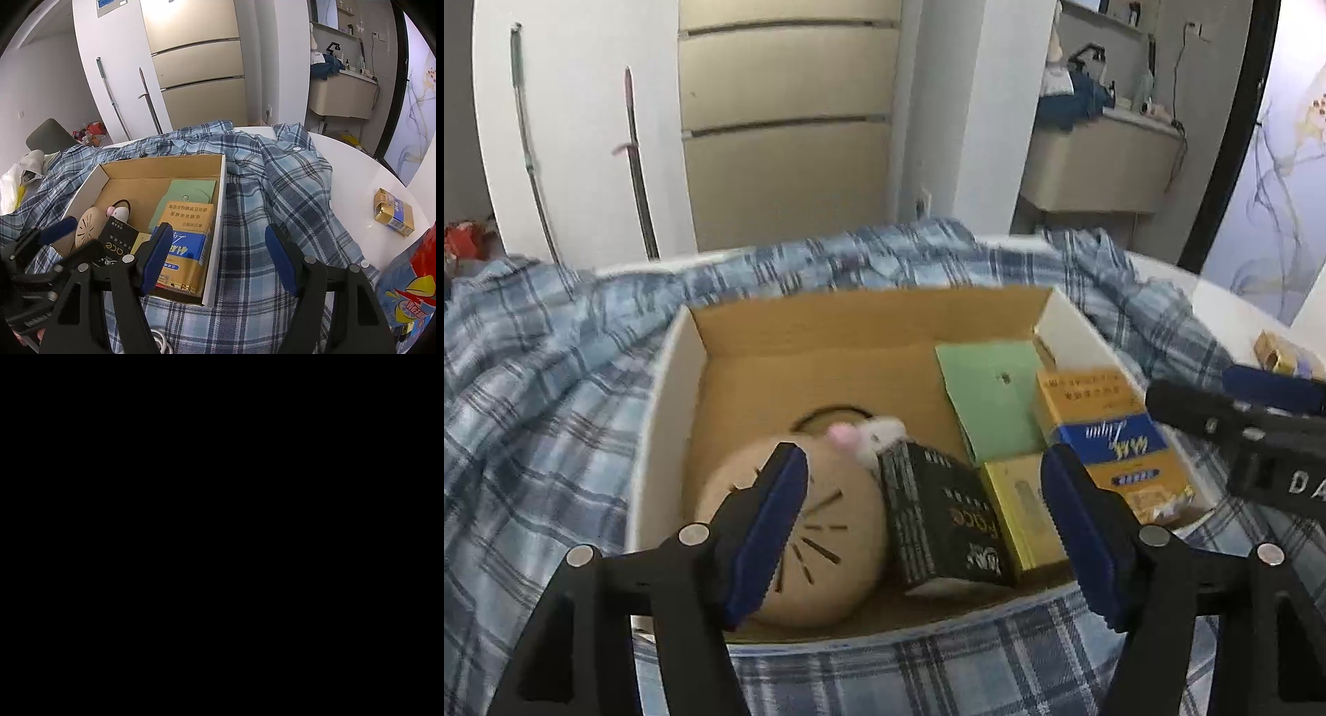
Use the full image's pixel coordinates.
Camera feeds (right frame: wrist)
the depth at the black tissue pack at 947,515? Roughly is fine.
15 cm
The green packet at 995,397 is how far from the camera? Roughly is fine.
24 cm
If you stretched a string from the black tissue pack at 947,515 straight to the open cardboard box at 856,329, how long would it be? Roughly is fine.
14 cm
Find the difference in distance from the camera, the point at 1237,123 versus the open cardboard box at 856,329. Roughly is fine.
87 cm
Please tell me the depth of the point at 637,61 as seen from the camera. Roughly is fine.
97 cm
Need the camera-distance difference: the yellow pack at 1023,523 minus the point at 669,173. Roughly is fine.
-111 cm
